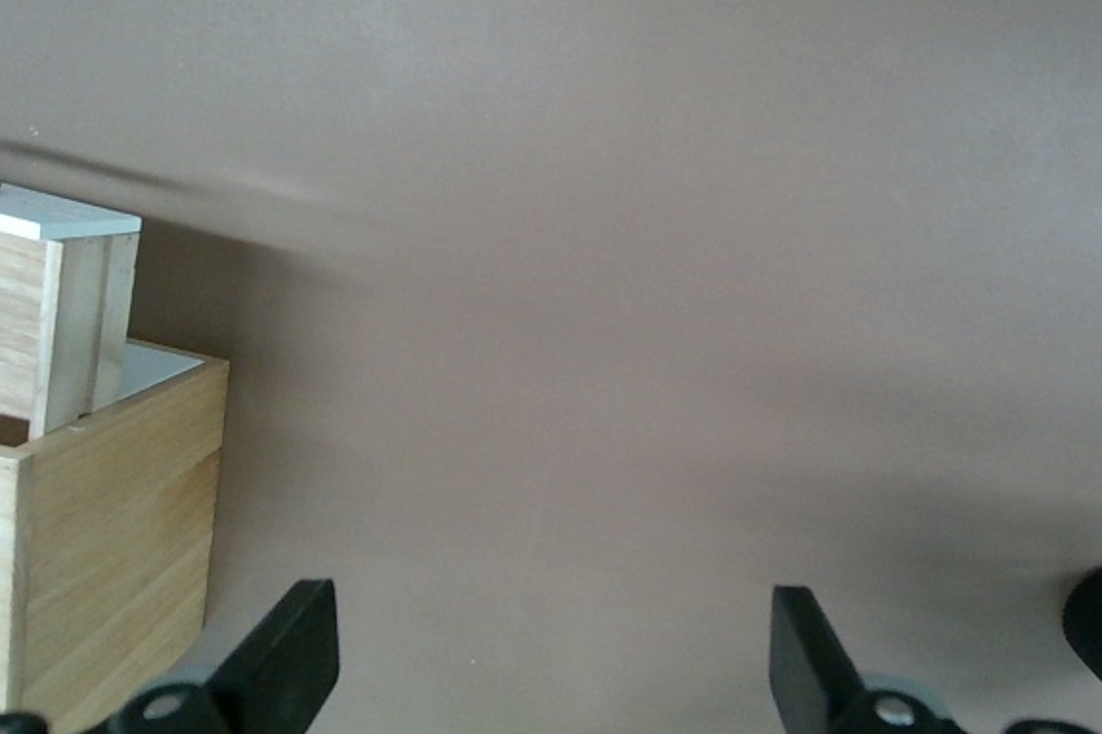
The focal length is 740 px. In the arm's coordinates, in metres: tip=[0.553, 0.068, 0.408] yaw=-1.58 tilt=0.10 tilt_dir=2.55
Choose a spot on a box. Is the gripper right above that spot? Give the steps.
Box: pixel (104, 499)
Spot straight below the gripper: (618, 305)
Offset right in the picture ≈ -0.327 m
Offset up in the picture ≈ -0.104 m
Picture right, in the arm's axes = (cos(yaw), sin(yaw)) = (cos(-1.58), sin(-1.58)) = (-0.009, -1.000)
Picture up, in the arm's axes = (-sin(yaw), cos(yaw)) = (1.000, -0.009)
Move = offset right × picture right + offset up × picture up = -0.327 × (-0.009, -1.000) + (-0.104) × (1.000, -0.009) = (-0.101, 0.328) m
Target = tip + move = (0.553, 0.068) + (-0.101, 0.328) = (0.452, 0.396) m
Distance to move = √((-0.101)² + 0.328²) = 0.343 m
Lined up (within 0.02 m)? 0.343 ≥ 0.02, so no
